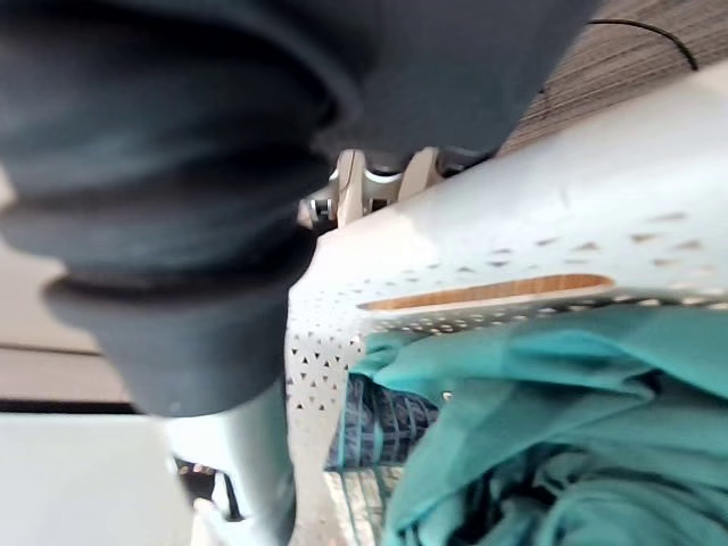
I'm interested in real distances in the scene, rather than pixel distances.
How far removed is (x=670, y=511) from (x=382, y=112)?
4.66 inches

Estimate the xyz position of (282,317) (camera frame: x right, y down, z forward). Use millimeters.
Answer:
(-13, 5, 62)

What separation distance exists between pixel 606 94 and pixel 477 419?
2.157 ft

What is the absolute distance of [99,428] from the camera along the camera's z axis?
22.5cm

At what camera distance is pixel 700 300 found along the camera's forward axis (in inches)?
3.31

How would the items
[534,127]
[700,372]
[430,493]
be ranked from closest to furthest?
[700,372] < [430,493] < [534,127]

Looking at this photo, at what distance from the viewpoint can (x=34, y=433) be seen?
21.4cm

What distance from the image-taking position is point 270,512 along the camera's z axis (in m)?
0.074

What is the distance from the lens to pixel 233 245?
0.050 meters

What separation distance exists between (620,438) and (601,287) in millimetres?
43

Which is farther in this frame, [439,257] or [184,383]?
[439,257]

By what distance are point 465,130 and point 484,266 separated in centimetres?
4.5

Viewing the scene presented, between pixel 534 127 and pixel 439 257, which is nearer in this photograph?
pixel 439 257

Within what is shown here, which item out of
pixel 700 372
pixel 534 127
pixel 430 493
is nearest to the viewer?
pixel 700 372

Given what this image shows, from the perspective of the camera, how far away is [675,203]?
0.203 feet

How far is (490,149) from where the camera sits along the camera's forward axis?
0.264ft

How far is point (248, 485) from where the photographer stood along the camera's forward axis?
7.1 centimetres

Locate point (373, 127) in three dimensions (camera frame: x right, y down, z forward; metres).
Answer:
(0.003, -0.028, 0.061)

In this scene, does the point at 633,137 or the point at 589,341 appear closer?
the point at 633,137

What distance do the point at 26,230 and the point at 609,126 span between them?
0.095 metres

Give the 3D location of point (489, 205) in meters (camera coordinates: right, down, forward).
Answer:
(0.033, -0.020, 0.083)

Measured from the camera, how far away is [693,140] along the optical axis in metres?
0.056
